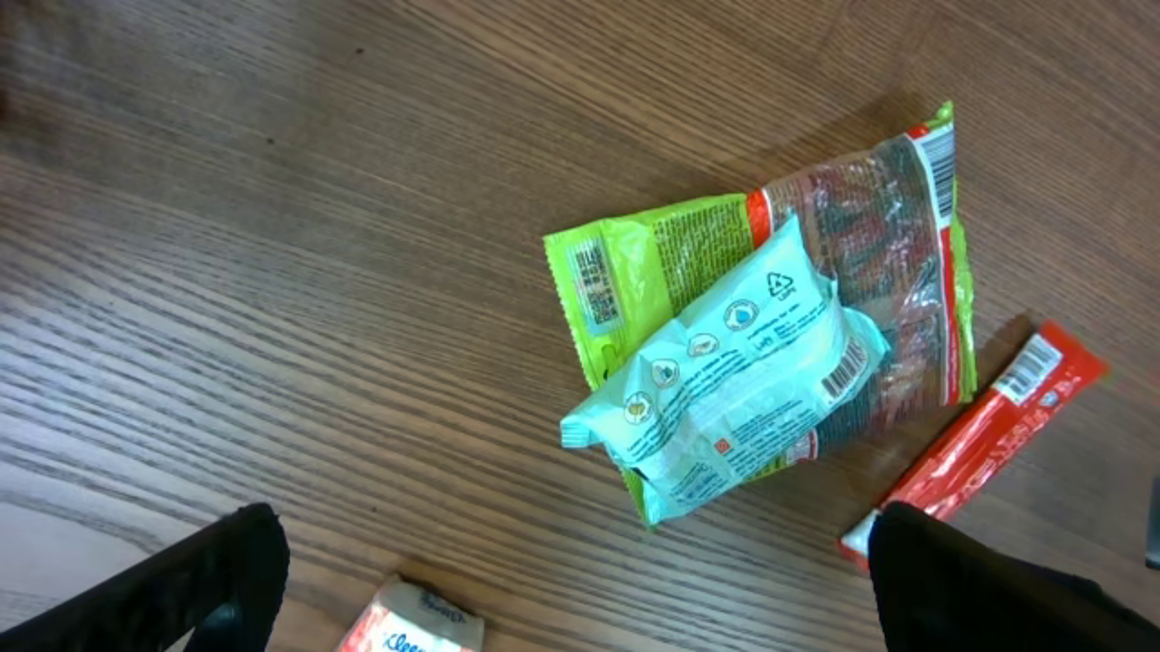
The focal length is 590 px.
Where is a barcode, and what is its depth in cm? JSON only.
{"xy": [1037, 361], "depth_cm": 29.4}
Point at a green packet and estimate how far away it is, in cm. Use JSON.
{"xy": [635, 263], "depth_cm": 23.5}
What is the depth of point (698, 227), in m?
0.23
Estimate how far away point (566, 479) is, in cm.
27.0
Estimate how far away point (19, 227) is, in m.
0.20
